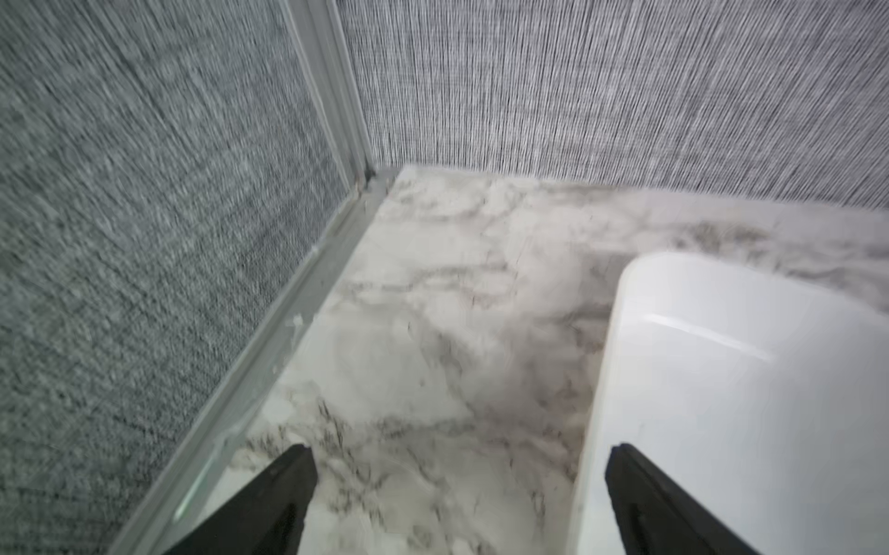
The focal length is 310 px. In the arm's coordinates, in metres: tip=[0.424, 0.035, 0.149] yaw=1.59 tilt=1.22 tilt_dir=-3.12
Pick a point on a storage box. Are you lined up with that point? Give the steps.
Storage box: at (745, 408)
Where the gripper would land if lowered straight down: (457, 523)
Gap right in the picture ≈ 0.206 m
Gap up in the picture ≈ 0.061 m
Picture right, in the arm's axes = (cos(yaw), sin(yaw)) = (cos(1.59), sin(1.59)) = (-0.019, 1.000)
Picture up, in the arm's axes = (-sin(yaw), cos(yaw)) = (-1.000, -0.019)
Move = gap right × picture right + gap up × picture up = 0.206 × (-0.019, 1.000) + 0.061 × (-1.000, -0.019) = (-0.065, 0.205) m
Goal = tip + move = (0.424, 0.035) + (-0.065, 0.205) = (0.359, 0.240) m
Length of the move = √((-0.065)² + 0.205²) = 0.215 m
Lined up (within 0.02 m)? 0.215 ≥ 0.02, so no
